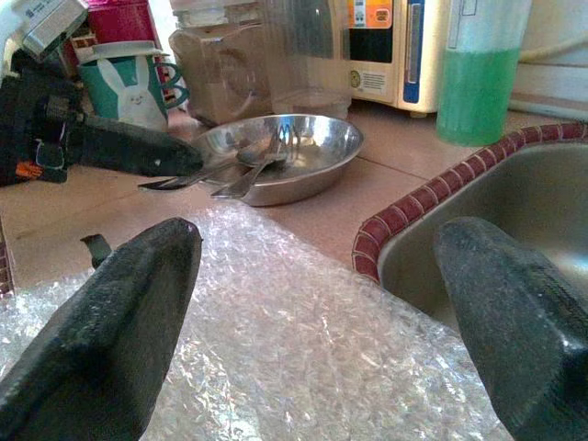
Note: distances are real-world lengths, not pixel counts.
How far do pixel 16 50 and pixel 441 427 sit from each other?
0.257 meters

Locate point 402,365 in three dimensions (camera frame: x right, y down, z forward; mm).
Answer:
(40, 56, 136)

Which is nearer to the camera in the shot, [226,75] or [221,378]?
[221,378]

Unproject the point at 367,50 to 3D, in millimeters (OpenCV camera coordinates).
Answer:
(80, -181, 403)

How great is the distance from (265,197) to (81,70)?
0.276 m

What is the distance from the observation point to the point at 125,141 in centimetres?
22.1

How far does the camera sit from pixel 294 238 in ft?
0.712

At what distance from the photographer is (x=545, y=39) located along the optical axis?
42.6cm

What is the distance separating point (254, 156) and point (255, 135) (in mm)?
45

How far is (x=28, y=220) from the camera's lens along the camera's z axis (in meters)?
0.319

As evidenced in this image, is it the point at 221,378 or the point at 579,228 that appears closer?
the point at 221,378

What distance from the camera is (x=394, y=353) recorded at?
141 mm

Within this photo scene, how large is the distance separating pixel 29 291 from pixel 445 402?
22.3 cm

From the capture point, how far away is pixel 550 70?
434 mm

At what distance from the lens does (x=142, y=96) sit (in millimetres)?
417

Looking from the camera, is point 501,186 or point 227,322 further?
point 501,186

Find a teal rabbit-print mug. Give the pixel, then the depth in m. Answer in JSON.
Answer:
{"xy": [130, 84], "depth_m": 0.405}

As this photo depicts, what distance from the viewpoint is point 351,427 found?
120 mm
